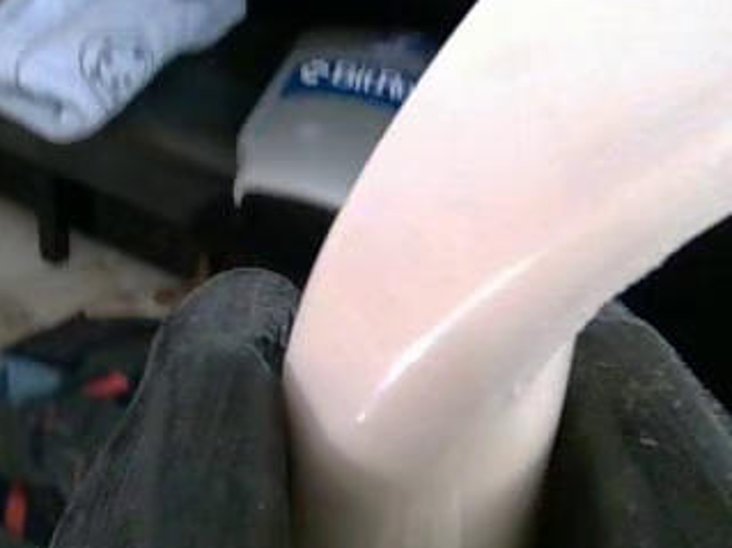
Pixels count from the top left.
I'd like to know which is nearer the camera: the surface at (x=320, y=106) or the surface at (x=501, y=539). The surface at (x=501, y=539)
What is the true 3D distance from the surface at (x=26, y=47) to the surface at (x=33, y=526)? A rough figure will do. 0.37 m
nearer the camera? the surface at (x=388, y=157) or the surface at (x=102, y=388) The surface at (x=388, y=157)
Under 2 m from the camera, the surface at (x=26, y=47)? Yes
